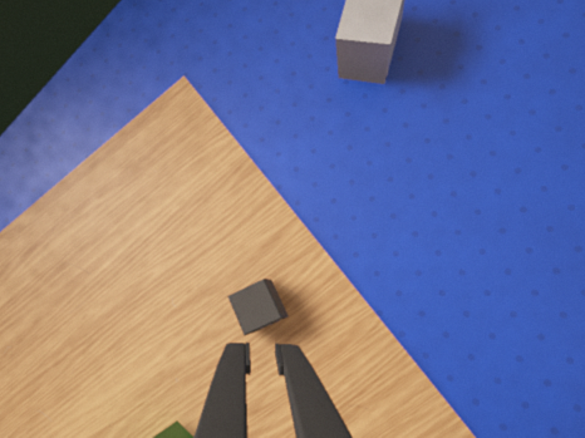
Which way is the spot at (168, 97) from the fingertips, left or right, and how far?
left 6.6 cm
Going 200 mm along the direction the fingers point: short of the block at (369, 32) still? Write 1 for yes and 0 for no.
0
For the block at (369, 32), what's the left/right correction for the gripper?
right 6.9 cm
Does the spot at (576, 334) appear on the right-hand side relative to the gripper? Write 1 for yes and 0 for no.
1
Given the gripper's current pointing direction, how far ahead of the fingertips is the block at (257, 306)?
roughly 9.8 cm
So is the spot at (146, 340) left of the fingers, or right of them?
left
